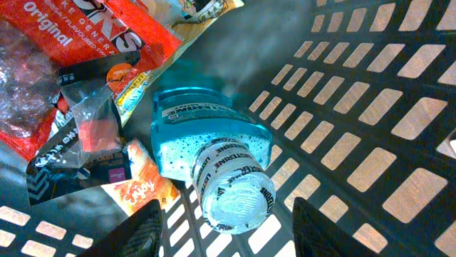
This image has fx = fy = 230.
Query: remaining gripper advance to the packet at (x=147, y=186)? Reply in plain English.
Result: Along where the gripper points, the separation between its tips and the packet at (x=147, y=186) is 10.9 cm.
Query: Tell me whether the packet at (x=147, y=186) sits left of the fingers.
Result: Yes
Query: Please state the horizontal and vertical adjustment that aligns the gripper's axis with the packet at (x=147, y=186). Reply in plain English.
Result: To line the gripper up with the packet at (x=147, y=186) in its own frame, it should move 8.0 cm left and 7.9 cm down.
